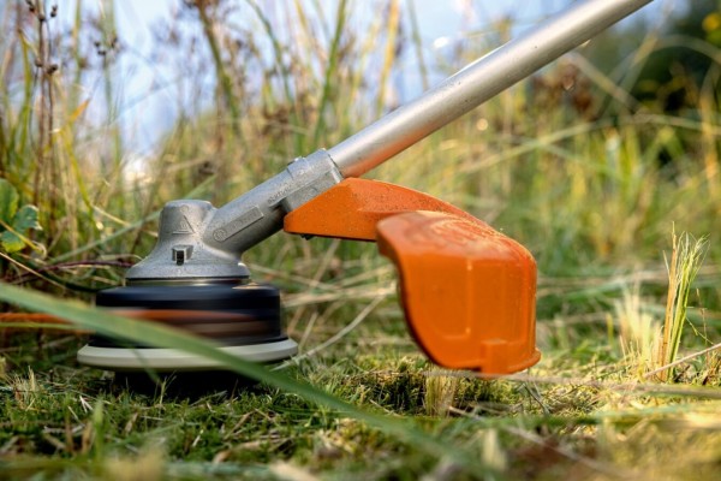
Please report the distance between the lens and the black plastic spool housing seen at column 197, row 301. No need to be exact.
70 cm

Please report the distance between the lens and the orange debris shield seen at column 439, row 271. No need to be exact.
65 cm

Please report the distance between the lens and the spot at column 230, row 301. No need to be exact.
71 cm

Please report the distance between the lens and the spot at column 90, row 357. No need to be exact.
71 cm

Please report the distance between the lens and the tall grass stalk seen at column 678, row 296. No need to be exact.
76 cm

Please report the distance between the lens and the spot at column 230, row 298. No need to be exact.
71 cm

